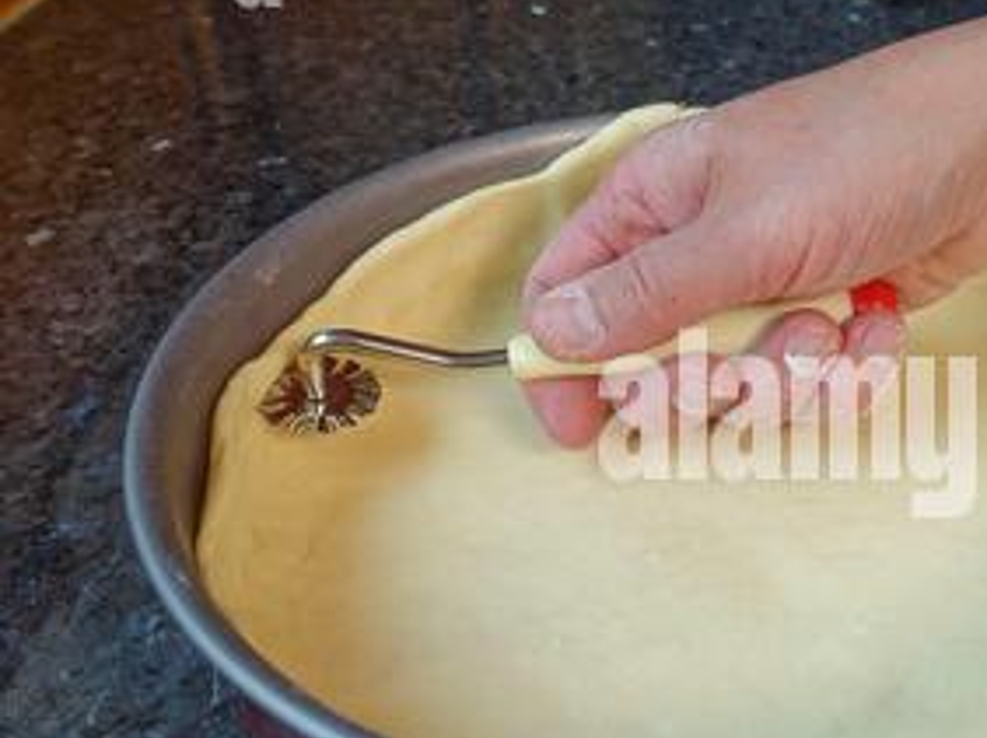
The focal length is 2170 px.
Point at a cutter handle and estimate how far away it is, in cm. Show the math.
Pixel: (715, 330)
Edges: (512, 372), (894, 295)
Size in the image = √((894 - 512)² + (372 - 295)²) = 390 px
Physical size ≈ 9.2 cm
Distance = focal length · physical size / size in the image = 2170 · 9.2 / 390 = 51.2 cm
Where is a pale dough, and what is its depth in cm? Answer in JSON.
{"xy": [715, 568], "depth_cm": 50.1}
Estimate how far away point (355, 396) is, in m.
0.530
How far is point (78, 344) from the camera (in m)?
0.584
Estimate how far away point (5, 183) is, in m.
0.656
